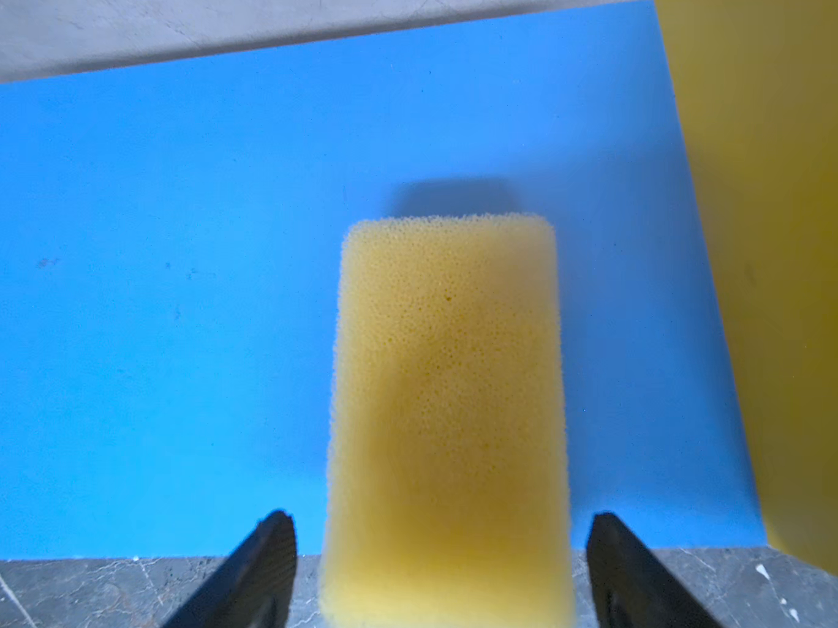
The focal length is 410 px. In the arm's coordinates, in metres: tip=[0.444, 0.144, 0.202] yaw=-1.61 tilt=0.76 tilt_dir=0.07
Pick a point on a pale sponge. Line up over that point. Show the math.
Pale sponge: pixel (446, 550)
Where the gripper would land: (439, 528)
Offset right in the picture ≈ 0.001 m
Offset up in the picture ≈ -0.005 m
Picture right, in the arm's axes = (cos(yaw), sin(yaw)) = (cos(-1.61), sin(-1.61)) = (-0.039, -0.999)
Picture up, in the arm's axes = (-sin(yaw), cos(yaw)) = (0.999, -0.039)
Move = offset right · picture right + offset up · picture up = 0.001 · (-0.039, -0.999) + (-0.005) · (0.999, -0.039) = (-0.005, -0.001) m
Target = tip + move = (0.444, 0.144) + (-0.005, -0.001) = (0.439, 0.143) m
Length of the move = √((-0.005)² + (-0.001)²) = 0.005 m
Already lined up (within 0.02 m)? 0.005 < 0.02, so yes
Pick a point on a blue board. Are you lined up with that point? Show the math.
Blue board: pixel (116, 216)
Where the gripper would land: (439, 528)
Offset right in the picture ≈ -0.148 m
Offset up in the picture ≈ 0.104 m
Picture right, in the arm's axes = (cos(yaw), sin(yaw)) = (cos(-1.61), sin(-1.61)) = (-0.039, -0.999)
Picture up, in the arm's axes = (-sin(yaw), cos(yaw)) = (0.999, -0.039)
Move = offset right · picture right + offset up · picture up = -0.148 · (-0.039, -0.999) + 0.104 · (0.999, -0.039) = (0.110, 0.144) m
Target = tip + move = (0.444, 0.144) + (0.110, 0.144) = (0.554, 0.288) m
Length of the move = √(0.110² + 0.144²) = 0.181 m
Lined up (within 0.02 m)? 0.181 ≥ 0.02, so no
